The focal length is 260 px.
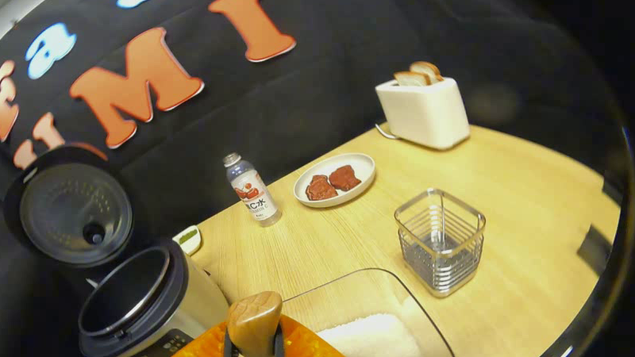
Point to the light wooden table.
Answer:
[503,178]

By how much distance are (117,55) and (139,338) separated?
784mm

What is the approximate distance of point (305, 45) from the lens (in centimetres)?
65.4

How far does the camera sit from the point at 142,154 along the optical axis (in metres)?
0.608

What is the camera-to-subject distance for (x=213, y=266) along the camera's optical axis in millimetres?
462

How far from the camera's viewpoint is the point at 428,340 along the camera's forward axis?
196mm

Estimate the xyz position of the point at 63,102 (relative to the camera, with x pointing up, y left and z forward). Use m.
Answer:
(0.314, 0.739, 0.452)

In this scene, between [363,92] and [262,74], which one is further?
[363,92]

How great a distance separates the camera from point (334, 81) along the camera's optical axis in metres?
0.715

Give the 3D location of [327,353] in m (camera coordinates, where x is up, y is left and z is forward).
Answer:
(-0.086, -0.010, 0.088)

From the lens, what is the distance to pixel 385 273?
30.8 centimetres

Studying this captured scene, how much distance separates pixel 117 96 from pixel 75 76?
0.195 metres

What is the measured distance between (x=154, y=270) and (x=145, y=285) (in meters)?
0.043

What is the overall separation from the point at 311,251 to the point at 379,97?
1.522 feet

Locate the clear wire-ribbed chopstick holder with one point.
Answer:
[440, 241]

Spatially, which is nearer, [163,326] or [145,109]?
[163,326]

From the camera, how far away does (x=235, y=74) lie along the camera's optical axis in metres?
0.622

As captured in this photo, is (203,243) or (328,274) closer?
(328,274)

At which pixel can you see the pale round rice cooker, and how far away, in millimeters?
(138,308), 181 millimeters

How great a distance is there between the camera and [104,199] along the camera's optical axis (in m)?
0.289

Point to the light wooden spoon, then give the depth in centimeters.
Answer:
[255,320], 9.6 centimeters
